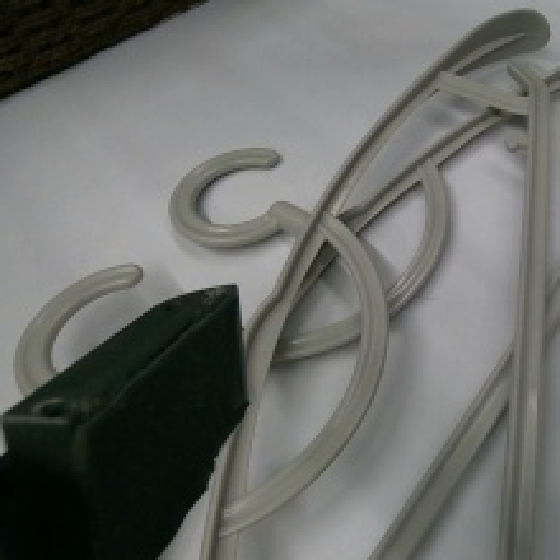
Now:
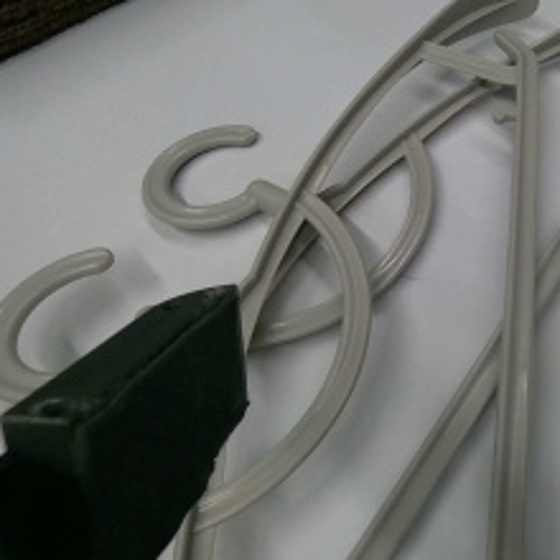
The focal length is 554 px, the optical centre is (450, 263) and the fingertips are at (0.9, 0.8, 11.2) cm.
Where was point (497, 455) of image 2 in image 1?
[508, 470]
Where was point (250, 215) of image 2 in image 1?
[272, 235]
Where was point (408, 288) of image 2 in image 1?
[423, 308]
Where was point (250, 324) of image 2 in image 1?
[273, 339]
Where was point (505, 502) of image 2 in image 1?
[514, 516]
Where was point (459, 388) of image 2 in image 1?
[471, 405]
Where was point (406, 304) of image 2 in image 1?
[421, 323]
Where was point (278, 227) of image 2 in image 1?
[301, 247]
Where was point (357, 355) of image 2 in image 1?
[375, 371]
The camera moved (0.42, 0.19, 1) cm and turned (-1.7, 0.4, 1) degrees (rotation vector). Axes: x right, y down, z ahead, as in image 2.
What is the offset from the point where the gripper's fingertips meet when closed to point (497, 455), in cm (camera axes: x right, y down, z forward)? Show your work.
Match in image 1: (508, 470)
Lens distortion: small
Corrected for the turn = (508, 470) rotated by (1.7, -0.4, -1) degrees = (507, 450)
Shift in x = 507 - 497 = 10 px
Pixels from centre = 507 - 450 = 57 px
Depth = (focal length * move right - pixels from centre * move ahead) / shift = (554 * 0.42 - 57 * 1) / 10 = (232.68 - 57) / 10 = 175.68 / 10 = 17.6 cm
Right of the camera = (x - centre x) * depth / focal length = (497 - 450) * 17.6 / 554 = 1.5 cm
Down from the camera = (y - centre y) * depth / focal length = (455 - 263) * 17.6 / 554 = 6.1 cm
Offset = (right, down, depth) - fingertips = (1.5, 6.1, 17.6) - (0.9, 0.8, 11.2) = (0.6, 5.3, 6.4) cm
Would closing now pinch that exact spot? no
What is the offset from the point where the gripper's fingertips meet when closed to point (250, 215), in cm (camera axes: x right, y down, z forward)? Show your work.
Match in image 1: (272, 235)
Lens distortion: small
Corrected for the turn = (272, 235) rotated by (1.7, -0.4, -1) degrees = (267, 222)
Shift in x = 267 - 250 = 17 px
Pixels from centre = 267 - 450 = -183 px
Depth = (focal length * move right - pixels from centre * move ahead) / shift = (554 * 0.42 - (-183) * 1) / 17 = (232.68 - (-183)) / 17 = 415.68 / 17 = 24.5 cm
Right of the camera = (x - centre x) * depth / focal length = (250 - 450) * 24.5 / 554 = -8.8 cm
Down from the camera = (y - centre y) * depth / focal length = (215 - 263) * 24.5 / 554 = -2.1 cm
Offset = (right, down, depth) - fingertips = (-8.8, -2.1, 24.5) - (0.9, 0.8, 11.2) = (-9.7, -2.9, 13.3) cm
Would closing now pinch that exact spot? no
